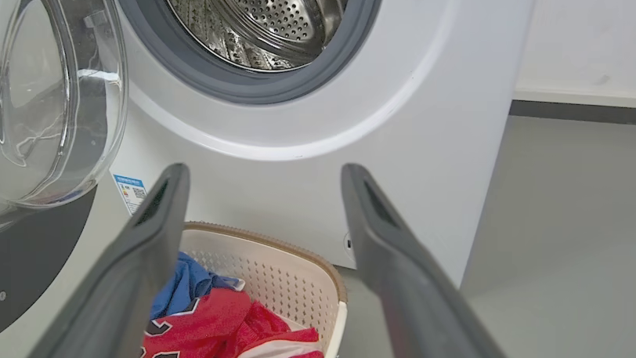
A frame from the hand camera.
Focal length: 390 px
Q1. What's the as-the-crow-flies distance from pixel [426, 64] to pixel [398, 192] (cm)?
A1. 17.2

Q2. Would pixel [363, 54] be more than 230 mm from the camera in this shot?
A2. yes

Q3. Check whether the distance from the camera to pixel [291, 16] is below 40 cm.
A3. no

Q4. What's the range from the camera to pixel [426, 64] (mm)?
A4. 416

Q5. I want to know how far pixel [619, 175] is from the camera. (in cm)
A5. 85.2

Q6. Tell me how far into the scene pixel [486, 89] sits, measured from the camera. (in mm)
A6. 409

